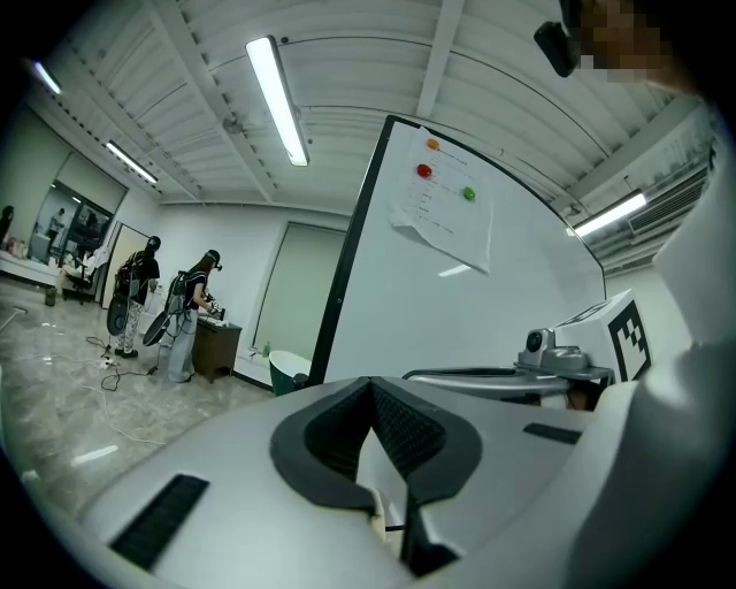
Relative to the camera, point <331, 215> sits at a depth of 106.4 in.
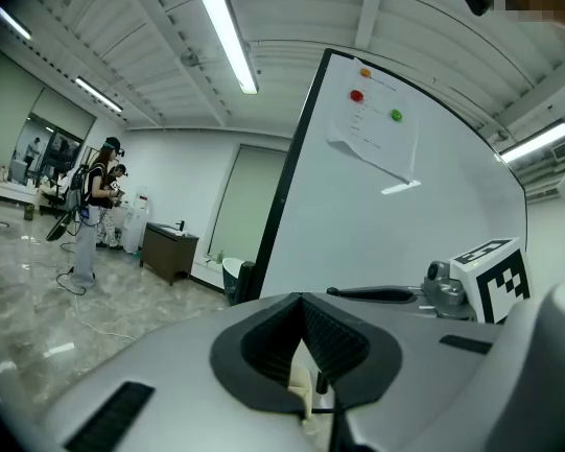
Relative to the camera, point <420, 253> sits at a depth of 9.6 in.
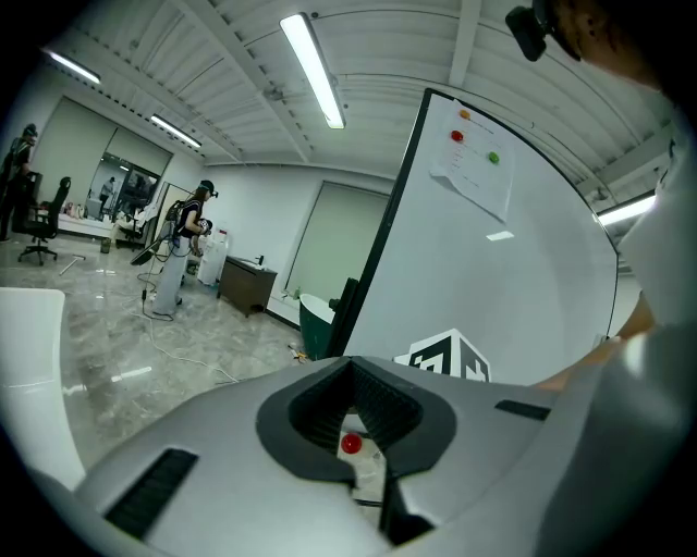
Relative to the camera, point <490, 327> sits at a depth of 10.7 in.
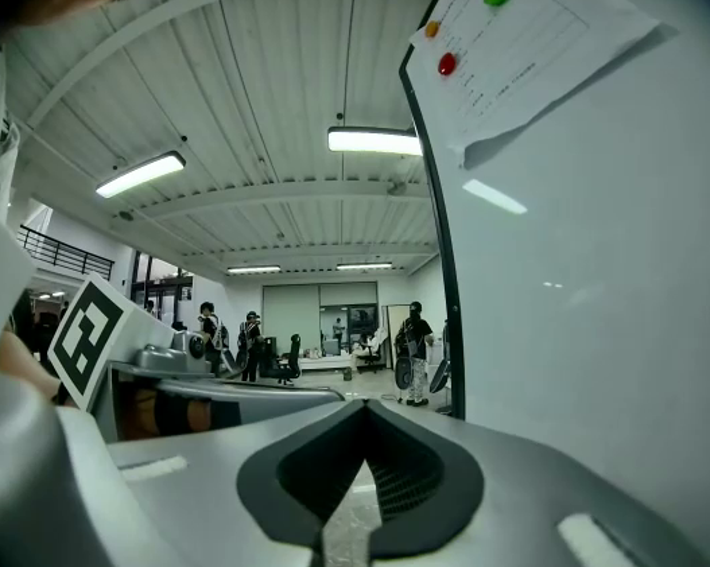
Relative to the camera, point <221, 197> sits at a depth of 83.9 in.
